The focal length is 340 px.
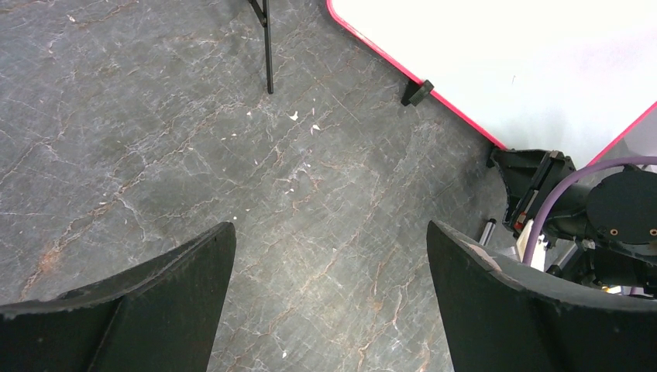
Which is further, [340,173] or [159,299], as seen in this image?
[340,173]

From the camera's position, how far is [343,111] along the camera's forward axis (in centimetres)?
36.9

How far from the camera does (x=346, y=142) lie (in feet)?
1.20

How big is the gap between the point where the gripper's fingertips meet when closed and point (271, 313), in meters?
0.19

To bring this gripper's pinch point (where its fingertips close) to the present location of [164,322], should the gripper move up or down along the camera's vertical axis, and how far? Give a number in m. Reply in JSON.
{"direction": "down", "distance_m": 0.017}

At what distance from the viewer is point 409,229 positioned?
15.12 inches

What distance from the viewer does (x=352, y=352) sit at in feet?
1.09

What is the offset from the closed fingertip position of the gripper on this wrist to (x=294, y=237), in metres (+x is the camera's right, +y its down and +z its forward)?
(-0.036, 0.030, 0.174)

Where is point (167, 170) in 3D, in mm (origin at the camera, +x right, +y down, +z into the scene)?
(-141, -14, 283)

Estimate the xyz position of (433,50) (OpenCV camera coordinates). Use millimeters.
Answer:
(112, -154, 375)

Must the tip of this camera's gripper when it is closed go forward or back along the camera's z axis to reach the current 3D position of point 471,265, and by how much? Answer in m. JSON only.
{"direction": "back", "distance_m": 0.051}

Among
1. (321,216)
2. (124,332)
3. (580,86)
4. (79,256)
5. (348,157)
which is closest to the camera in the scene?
(124,332)

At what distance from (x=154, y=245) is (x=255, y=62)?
0.637 ft

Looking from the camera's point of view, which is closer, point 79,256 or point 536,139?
point 79,256

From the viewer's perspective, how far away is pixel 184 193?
0.29 metres

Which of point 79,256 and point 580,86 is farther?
point 580,86

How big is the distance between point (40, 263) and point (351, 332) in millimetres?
264

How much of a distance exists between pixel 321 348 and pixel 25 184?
275 millimetres

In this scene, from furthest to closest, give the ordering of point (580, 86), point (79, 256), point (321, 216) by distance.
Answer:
point (580, 86) > point (321, 216) > point (79, 256)

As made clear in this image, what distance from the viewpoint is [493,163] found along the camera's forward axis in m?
0.45

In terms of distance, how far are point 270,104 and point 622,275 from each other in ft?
1.75

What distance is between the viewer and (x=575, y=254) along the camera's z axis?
1.672 feet

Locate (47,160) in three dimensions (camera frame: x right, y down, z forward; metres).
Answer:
(-0.214, -0.020, 0.248)

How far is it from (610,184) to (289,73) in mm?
302

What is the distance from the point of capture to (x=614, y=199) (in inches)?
10.28

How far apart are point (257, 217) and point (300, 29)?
20.6 cm

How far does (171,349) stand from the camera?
91 mm
